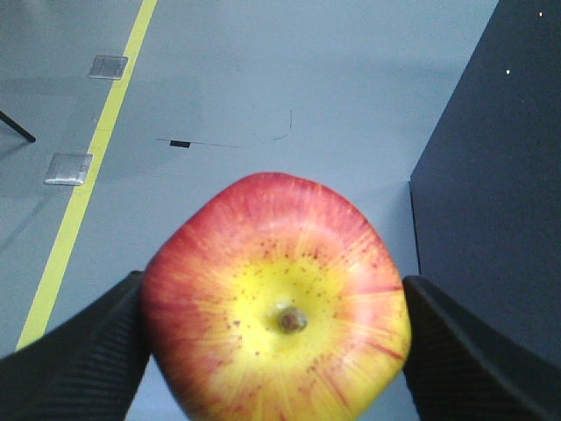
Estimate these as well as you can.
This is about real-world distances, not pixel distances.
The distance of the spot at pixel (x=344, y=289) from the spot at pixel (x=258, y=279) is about 2.4 centimeters.
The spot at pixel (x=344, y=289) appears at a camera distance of 11.9 centimeters.
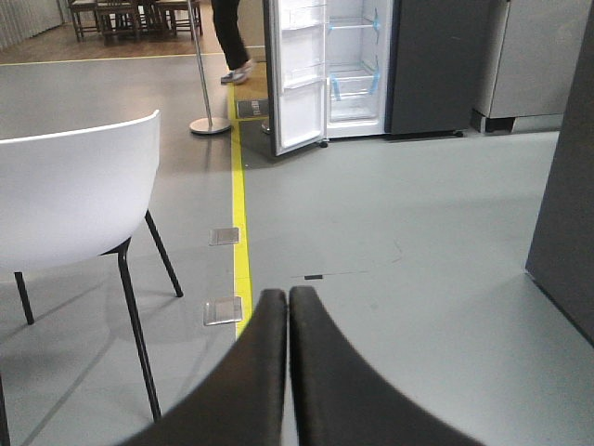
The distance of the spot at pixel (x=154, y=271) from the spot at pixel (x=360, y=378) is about 167.2 centimeters.
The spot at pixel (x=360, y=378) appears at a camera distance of 7.6 centimeters.
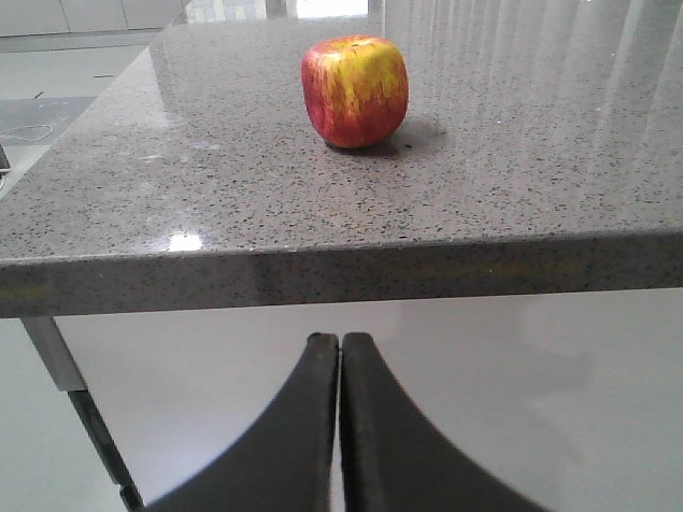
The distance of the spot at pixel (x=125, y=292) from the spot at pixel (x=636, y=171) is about 30.7 centimeters.
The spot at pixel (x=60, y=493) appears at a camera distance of 109.0 centimeters.
